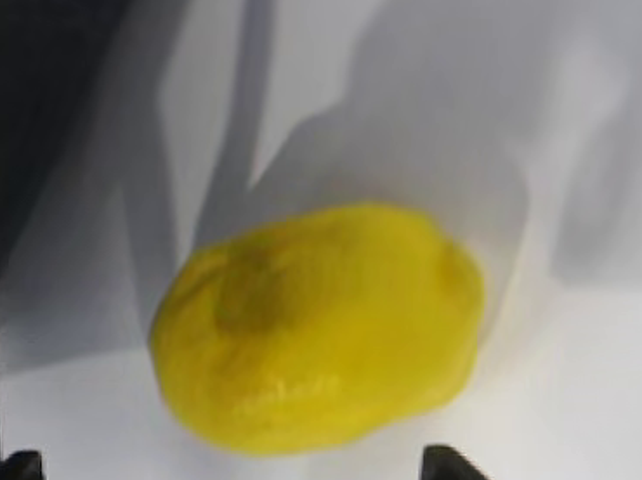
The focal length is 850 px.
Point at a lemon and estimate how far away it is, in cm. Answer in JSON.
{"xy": [313, 330], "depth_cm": 15.7}
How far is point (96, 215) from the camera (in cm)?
23.8
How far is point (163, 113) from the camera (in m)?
0.22
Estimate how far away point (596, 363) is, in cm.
16.1
